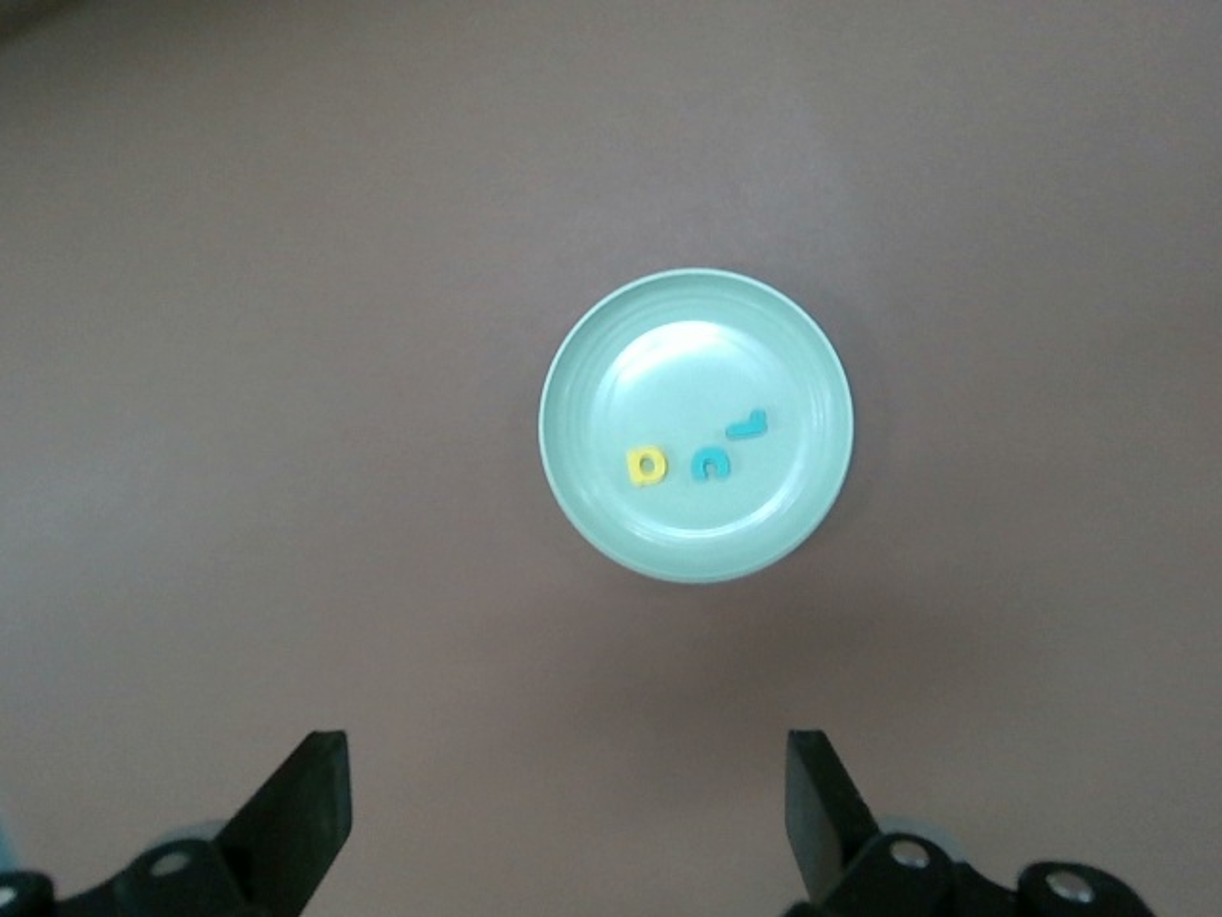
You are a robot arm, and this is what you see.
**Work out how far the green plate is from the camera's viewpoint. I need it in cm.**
48.6 cm

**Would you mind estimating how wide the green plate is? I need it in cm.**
19.7 cm

